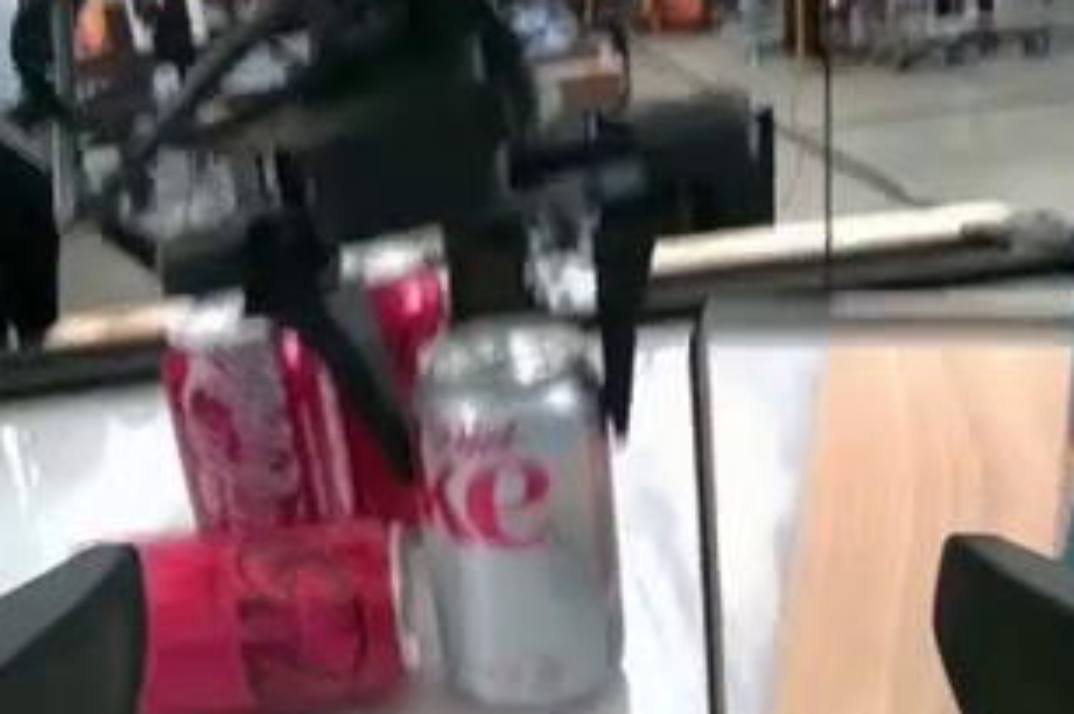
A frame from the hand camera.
less depth (the red Coca-Cola can @ (246, 379) vs the silver can @ (519, 491)):
The silver can.
max dimension of the silver can @ (519, 491):
5.2in.
the silver can @ (519, 491) width, estimated:
2.4in.
